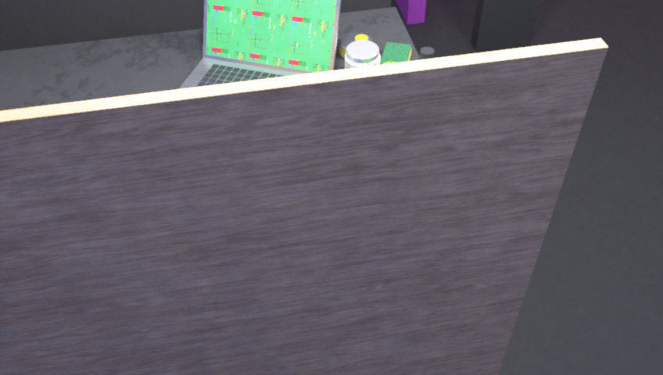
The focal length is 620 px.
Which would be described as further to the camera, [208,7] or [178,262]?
[208,7]

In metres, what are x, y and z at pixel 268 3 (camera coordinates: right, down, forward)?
(-0.149, -0.437, 1.477)

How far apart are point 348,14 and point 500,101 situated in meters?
1.018

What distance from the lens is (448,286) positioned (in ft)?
3.502

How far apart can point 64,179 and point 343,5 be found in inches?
48.61

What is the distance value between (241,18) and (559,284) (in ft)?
3.884

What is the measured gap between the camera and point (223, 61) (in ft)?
5.108

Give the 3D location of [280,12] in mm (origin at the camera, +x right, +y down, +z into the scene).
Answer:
(-121, -414, 1476)

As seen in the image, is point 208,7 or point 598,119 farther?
point 598,119

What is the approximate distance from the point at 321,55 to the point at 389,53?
17.5 centimetres

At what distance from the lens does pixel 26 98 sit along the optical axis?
1.491 metres

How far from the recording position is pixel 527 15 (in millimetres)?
2625

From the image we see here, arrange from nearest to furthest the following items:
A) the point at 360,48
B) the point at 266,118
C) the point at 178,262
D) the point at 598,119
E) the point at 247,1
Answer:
the point at 266,118
the point at 178,262
the point at 360,48
the point at 247,1
the point at 598,119

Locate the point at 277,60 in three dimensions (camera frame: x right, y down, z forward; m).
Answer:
(-0.132, -0.310, 1.517)

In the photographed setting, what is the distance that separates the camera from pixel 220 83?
149.1 centimetres

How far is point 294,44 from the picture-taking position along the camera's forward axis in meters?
1.492

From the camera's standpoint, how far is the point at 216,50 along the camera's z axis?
5.096ft

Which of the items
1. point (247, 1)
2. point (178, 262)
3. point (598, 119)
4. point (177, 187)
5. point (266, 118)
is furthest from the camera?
point (598, 119)

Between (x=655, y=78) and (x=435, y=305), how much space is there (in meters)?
1.951

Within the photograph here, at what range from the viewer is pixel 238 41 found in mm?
1529

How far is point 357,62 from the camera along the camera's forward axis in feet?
4.335

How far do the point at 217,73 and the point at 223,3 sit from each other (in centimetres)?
16.8
